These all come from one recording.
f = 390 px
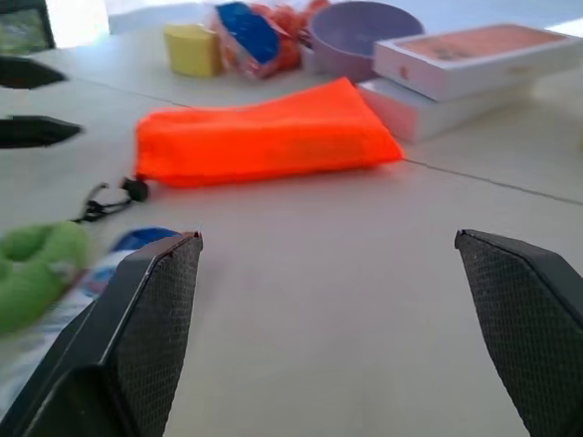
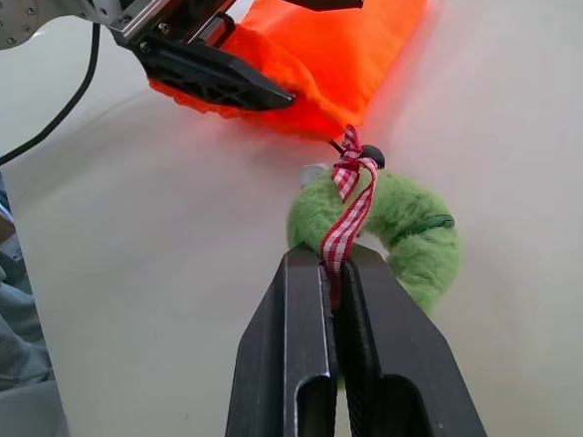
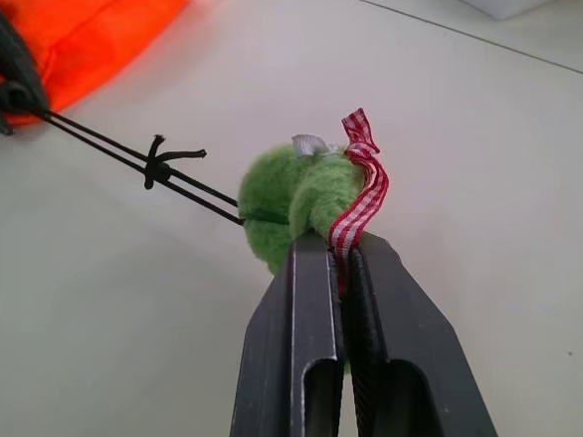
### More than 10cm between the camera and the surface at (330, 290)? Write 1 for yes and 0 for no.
0

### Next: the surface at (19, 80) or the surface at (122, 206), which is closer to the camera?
It looks like the surface at (122, 206) is nearer.

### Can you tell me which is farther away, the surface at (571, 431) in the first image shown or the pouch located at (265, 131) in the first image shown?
The pouch located at (265, 131) in the first image shown lies farther out.

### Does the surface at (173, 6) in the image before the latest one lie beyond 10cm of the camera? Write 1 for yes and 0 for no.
1

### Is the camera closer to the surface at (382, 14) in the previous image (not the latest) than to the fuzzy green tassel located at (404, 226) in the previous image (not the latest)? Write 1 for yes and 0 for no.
0

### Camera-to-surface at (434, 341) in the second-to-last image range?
It's roughly 6.2cm from the lens.

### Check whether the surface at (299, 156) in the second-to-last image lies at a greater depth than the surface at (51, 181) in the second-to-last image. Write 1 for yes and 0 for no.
0

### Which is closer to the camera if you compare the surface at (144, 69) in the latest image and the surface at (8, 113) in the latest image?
The surface at (8, 113) in the latest image is in front.

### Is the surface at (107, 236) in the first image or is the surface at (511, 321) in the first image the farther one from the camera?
The surface at (107, 236) in the first image is the more distant one.

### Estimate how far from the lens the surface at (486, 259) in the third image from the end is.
Depth: 8.7cm.

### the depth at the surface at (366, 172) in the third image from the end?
I'd estimate 30.2cm.

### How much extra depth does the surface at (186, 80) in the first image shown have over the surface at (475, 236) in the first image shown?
It's 43.5cm farther away.

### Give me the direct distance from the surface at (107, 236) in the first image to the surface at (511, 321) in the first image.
Somewhere around 24.4cm.

